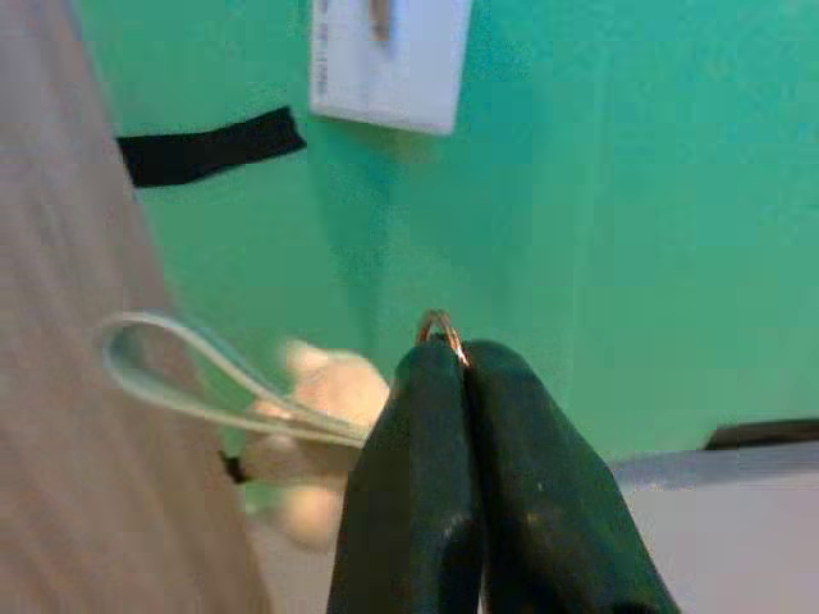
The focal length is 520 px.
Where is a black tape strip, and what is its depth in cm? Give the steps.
Pixel: (163, 159)
Edges: (127, 165), (297, 134)
Span in the image = sqrt((297 - 127)^2 + (165 - 134)^2) = 173 px
True span: about 5.8 cm
Distance from the camera = focal length * true span / span in the image = 520 * 5.8 / 173 = 17.4 cm
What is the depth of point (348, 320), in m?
0.21
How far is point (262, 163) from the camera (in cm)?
17.9
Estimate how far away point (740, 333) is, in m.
0.24
